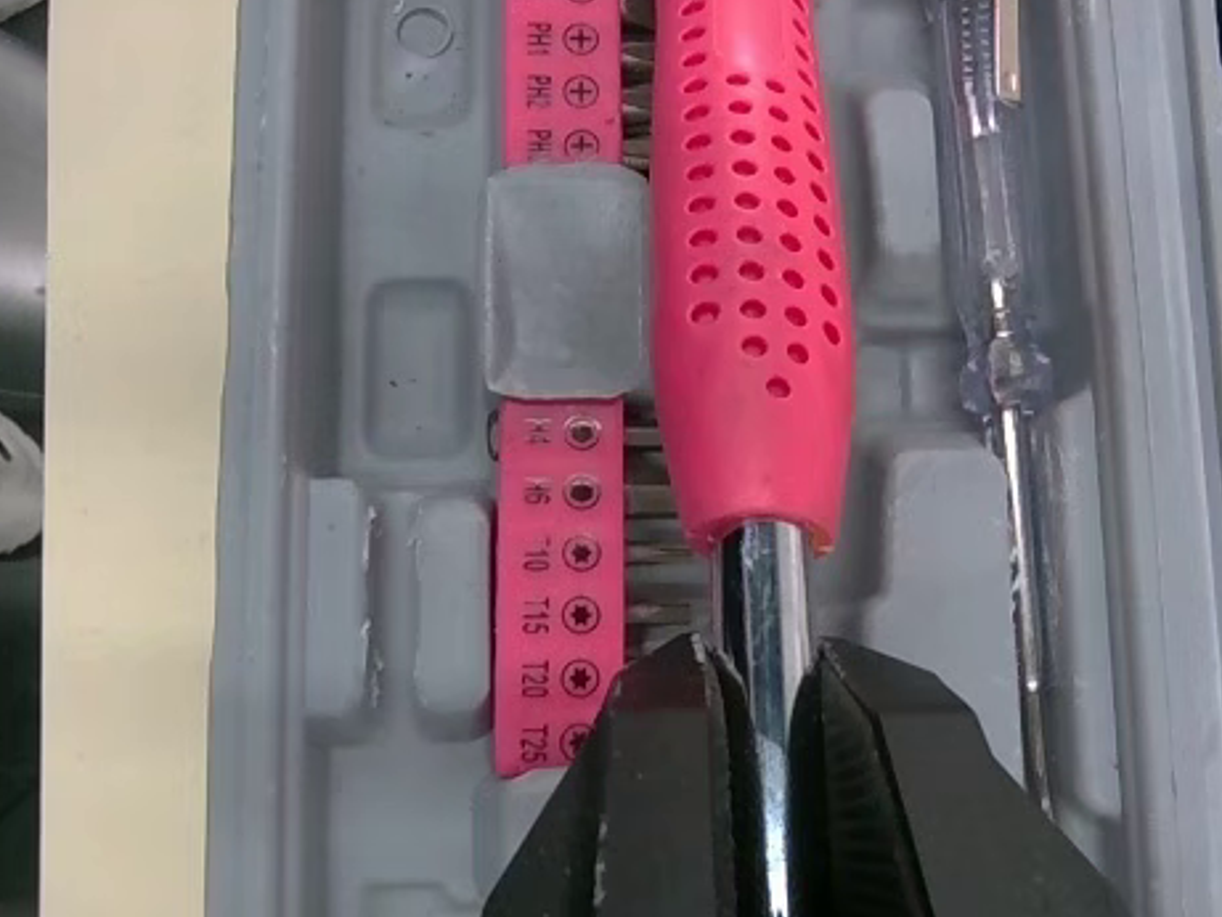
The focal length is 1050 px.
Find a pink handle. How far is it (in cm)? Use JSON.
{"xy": [754, 295], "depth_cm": 10.3}
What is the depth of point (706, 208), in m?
0.11
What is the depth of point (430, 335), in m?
0.14
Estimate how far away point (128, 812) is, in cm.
13.6
